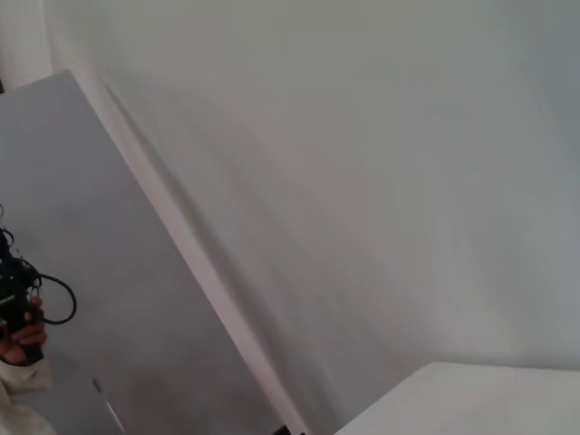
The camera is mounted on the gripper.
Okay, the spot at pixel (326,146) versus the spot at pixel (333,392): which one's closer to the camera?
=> the spot at pixel (326,146)
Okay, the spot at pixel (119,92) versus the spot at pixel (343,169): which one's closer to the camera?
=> the spot at pixel (343,169)
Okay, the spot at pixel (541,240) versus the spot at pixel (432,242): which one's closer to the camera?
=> the spot at pixel (541,240)
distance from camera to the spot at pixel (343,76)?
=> 61.8 cm
